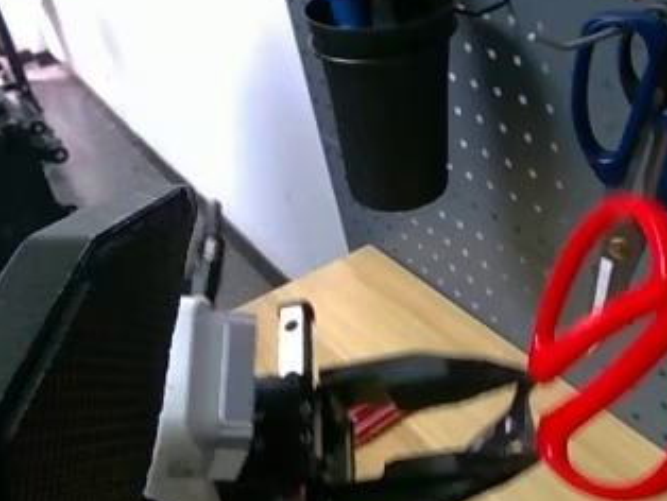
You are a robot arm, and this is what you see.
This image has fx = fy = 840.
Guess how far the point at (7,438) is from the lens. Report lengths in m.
Looks like 0.065m.
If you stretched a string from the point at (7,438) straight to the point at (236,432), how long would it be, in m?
I get 0.226m.
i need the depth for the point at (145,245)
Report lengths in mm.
Somewhere near 88mm.
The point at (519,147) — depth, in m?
Roughly 0.521m from the viewpoint.
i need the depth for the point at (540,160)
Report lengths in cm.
50.8cm.
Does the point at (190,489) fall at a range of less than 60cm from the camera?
yes
